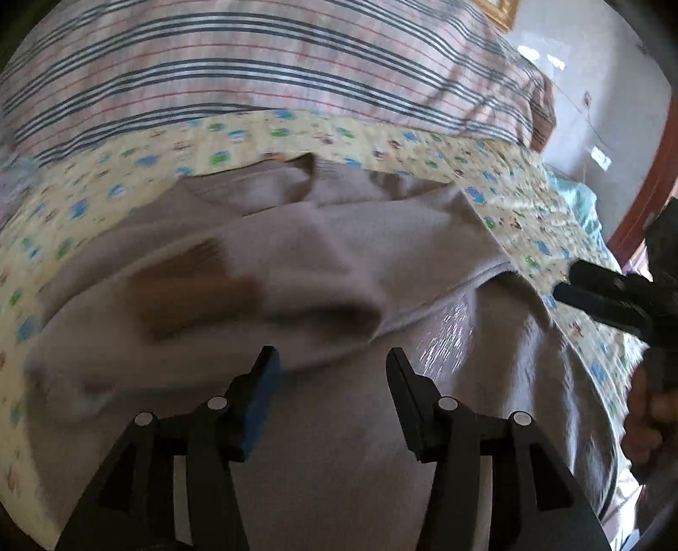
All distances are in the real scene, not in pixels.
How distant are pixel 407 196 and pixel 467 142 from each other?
32.7 cm

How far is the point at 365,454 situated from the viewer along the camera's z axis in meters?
0.134

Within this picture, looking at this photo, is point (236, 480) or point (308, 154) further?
point (308, 154)

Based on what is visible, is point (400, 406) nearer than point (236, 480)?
Yes

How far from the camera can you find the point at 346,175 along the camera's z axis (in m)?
0.320

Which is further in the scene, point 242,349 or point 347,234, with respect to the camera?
point 347,234

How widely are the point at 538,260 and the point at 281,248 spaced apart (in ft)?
1.212

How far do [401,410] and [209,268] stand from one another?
0.136 m

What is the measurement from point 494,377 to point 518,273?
129mm

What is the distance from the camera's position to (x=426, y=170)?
0.392 meters

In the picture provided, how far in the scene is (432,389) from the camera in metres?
0.079

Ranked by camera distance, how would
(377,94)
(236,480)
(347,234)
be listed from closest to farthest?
1. (236,480)
2. (347,234)
3. (377,94)

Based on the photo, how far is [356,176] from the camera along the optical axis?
0.326 meters

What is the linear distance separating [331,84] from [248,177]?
22.9 centimetres

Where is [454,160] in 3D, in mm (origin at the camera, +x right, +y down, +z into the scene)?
(219, -219, 432)

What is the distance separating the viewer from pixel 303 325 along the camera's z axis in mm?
160

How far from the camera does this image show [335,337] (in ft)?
0.532

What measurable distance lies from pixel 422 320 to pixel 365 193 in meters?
0.175

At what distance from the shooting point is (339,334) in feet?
0.536

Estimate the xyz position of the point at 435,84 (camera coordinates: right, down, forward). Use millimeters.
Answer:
(181, -357, 374)

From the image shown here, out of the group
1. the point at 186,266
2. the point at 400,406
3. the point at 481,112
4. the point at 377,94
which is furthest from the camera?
the point at 481,112

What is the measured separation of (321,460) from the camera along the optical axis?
0.413 ft

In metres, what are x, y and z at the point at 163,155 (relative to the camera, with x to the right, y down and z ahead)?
(-0.233, -0.164, 0.269)
